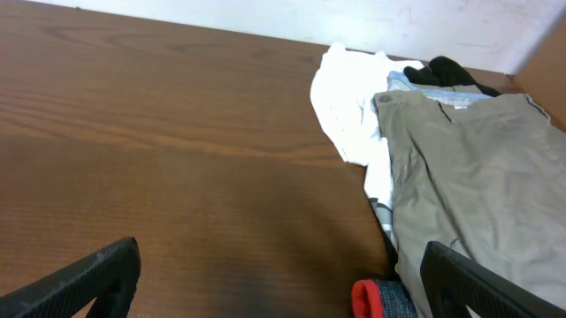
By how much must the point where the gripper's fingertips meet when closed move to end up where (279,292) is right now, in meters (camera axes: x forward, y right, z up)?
(0.126, 0.000, -0.070)

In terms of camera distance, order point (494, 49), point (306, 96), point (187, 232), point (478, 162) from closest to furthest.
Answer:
point (187, 232) < point (478, 162) < point (306, 96) < point (494, 49)

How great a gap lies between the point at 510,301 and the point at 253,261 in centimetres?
19.7

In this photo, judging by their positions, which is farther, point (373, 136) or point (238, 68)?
point (238, 68)

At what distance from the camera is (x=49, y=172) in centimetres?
26.5

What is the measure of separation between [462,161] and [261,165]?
0.213 meters

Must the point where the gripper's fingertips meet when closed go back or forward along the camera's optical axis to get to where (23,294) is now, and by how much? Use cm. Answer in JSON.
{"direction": "back", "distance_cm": 3.6}

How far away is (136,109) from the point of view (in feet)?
1.139

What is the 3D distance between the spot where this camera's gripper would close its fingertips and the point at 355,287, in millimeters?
152

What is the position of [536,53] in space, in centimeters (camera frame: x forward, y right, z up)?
(58.0, 52.2, 21.3)

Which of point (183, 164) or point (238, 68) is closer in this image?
point (183, 164)

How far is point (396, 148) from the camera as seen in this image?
31.6 centimetres

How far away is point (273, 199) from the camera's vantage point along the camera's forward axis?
0.285m

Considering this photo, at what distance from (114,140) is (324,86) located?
0.300 metres

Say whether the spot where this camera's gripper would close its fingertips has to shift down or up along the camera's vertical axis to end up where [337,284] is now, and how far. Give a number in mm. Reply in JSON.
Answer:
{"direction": "down", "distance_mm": 69}

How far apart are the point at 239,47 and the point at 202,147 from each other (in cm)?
27.2

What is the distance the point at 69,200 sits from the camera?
9.77 inches

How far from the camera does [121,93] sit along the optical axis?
0.366m

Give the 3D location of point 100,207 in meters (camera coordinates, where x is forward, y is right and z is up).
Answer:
(0.248, -0.157, -0.043)

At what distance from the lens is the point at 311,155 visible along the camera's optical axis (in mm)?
339

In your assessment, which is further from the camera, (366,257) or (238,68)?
(238,68)

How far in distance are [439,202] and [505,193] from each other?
65mm

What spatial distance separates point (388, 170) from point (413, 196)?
0.165ft

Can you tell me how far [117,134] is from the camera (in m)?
0.313

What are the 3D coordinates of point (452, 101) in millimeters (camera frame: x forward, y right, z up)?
(420, 254, 84)

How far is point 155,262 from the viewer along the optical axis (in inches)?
8.73

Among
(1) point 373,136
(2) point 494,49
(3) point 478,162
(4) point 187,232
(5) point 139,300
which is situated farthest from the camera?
(2) point 494,49
